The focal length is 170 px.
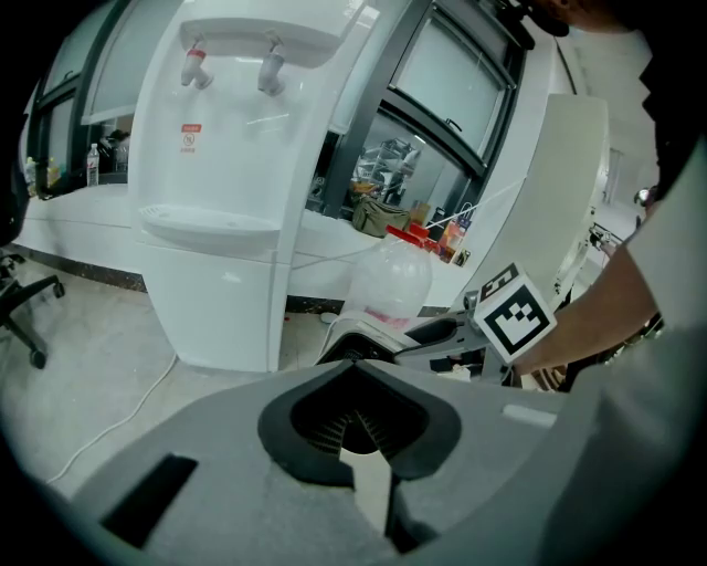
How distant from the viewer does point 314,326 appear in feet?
2.276

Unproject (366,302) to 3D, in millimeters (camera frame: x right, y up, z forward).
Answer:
(37, -71, 515)

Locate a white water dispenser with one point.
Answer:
[225,167]

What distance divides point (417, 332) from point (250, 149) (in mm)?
375

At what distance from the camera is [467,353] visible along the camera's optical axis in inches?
6.39

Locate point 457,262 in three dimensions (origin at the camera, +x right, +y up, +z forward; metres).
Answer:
(0.658, 0.109, 0.957)

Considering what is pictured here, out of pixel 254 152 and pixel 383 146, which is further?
pixel 383 146

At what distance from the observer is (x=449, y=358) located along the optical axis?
17.3cm

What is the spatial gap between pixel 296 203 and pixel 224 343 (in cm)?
36.7

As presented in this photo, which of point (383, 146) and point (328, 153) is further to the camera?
point (383, 146)

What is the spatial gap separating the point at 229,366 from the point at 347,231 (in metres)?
0.641

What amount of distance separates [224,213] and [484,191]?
1429 millimetres

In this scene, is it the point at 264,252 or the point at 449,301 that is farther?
the point at 449,301

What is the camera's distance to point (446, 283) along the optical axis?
0.954 m

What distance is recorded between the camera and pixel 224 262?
229 millimetres

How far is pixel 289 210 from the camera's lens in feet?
0.726

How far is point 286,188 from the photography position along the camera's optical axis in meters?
0.222

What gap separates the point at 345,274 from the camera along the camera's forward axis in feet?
2.227
